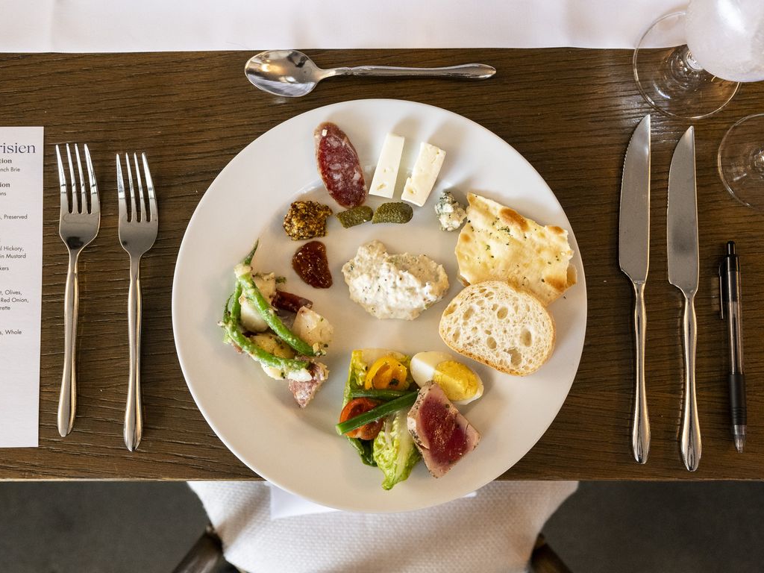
Prompt: Compute the depth of the dinner knife at (636,265) in camera coordinates. Answer in centimetres. Answer in a sentence.
Response: That's 47.7 cm.

Prompt: The black ballpoint pen is how far from the camera (centimetres)? Tell me briefly.
Response: 47.4 cm or so.

Prompt: What is the distance between the camera and the point at (418,337) (centimetres)? Answer in a sentence.
Response: The depth is 47.9 cm.

